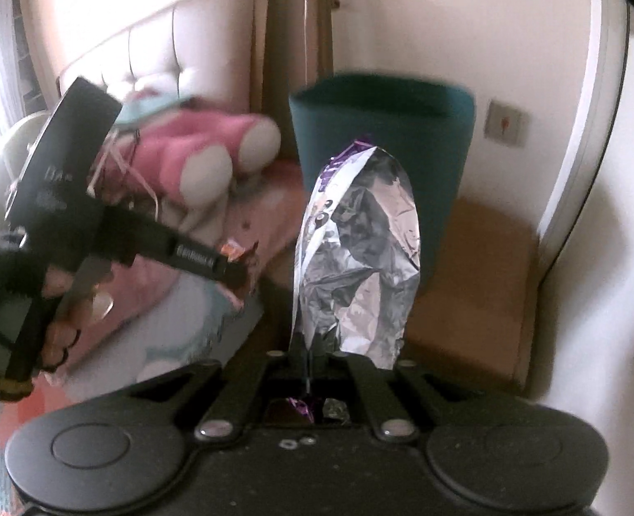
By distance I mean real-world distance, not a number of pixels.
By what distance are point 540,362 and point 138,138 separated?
32.29 inches

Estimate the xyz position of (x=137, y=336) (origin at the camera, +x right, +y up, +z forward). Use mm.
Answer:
(-279, -121, 411)

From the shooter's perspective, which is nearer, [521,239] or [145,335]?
[145,335]

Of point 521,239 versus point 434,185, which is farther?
point 521,239

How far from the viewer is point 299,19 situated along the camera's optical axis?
0.46 metres

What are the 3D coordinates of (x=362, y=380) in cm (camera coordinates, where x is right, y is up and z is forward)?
(1.2, -3.2, 7.8)

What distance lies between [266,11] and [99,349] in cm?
68.3

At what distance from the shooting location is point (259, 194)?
0.62 metres

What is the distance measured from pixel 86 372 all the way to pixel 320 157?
46.5 centimetres

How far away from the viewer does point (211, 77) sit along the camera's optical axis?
0.58 meters

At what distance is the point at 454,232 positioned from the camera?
558 millimetres

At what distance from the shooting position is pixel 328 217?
121 millimetres

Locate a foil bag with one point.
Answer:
(360, 255)

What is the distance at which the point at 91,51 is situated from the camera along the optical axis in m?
0.75

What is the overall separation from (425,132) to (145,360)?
1.539 ft

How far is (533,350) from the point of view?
0.46 metres

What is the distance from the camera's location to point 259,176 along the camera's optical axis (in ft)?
2.13

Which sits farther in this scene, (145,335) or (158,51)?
(158,51)
